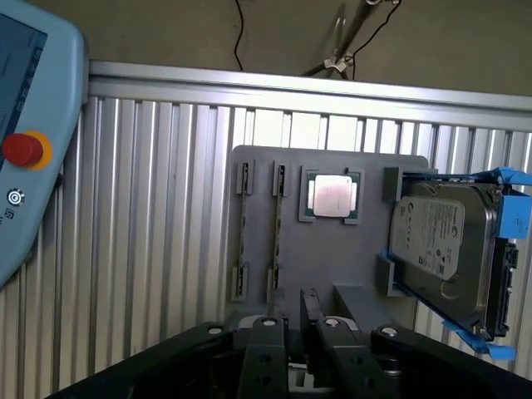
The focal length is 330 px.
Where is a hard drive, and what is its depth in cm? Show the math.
Location: (455, 263)
Endpoints: (446, 318), (460, 182)
Size in the image = sqrt((460 - 446)**2 + (318 - 182)**2) = 137 px
Actual size ~ 10.1 cm
Distance = focal length * actual size / size in the image = 330 * 10.1 / 137 = 24.3 cm
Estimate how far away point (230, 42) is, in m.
1.144
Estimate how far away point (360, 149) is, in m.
0.352
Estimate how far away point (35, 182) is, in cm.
31.0
